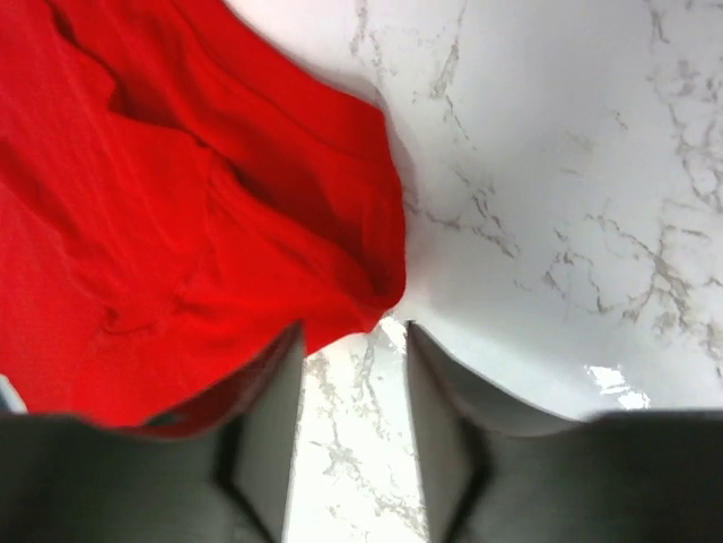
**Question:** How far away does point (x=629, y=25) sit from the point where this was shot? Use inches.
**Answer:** 4.1 inches or so.

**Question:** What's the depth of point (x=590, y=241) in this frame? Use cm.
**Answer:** That's 12.4 centimetres.

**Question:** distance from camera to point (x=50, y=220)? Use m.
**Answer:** Approximately 0.311 metres.

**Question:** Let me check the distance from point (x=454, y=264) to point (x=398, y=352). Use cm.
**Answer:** Around 4.7 centimetres, point to point.

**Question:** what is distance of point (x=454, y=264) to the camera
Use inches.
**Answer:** Its depth is about 5.9 inches.

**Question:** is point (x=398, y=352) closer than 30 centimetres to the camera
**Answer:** yes

